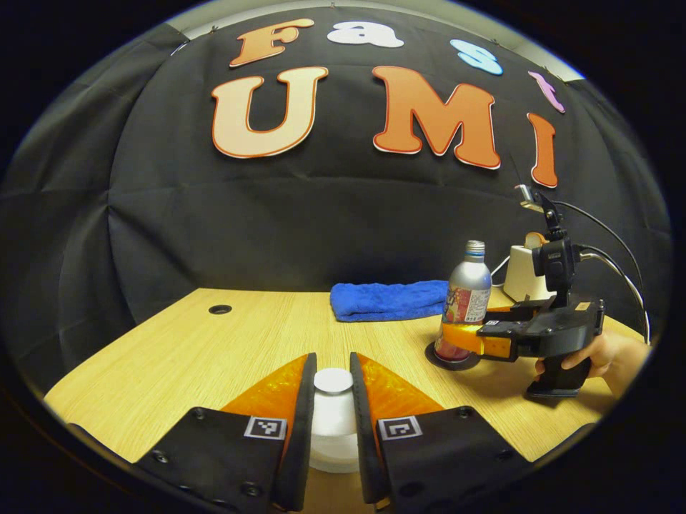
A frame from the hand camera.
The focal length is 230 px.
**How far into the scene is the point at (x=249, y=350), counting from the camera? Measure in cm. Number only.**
32.2

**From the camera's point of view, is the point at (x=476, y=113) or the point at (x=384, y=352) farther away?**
point at (x=476, y=113)

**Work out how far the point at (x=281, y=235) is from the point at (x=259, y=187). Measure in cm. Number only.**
15.5

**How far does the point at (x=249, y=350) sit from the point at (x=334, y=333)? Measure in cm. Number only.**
15.9

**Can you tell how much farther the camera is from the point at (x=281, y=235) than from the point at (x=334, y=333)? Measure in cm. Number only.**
17.3

